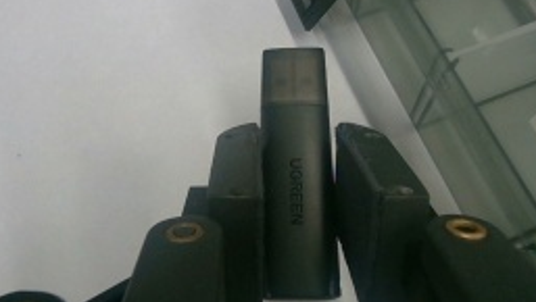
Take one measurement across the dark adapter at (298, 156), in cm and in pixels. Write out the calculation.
Physical size ≈ 5.6 cm
Edge pixels: (296, 48), (302, 298)
Apparent size = sqrt((302 - 296)^2 + (298 - 48)^2) = 250 px
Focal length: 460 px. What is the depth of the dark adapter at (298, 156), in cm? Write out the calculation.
Depth = focal length * physical size / apparent size = 460 * 5.6 / 250 = 10.3 cm
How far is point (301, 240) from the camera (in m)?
0.09
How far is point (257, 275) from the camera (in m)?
0.08
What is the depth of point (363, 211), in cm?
8.0
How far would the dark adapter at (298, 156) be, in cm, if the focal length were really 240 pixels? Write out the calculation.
Depth = focal length * physical size / apparent size = 240 * 5.6 / 250 = 5.4 cm
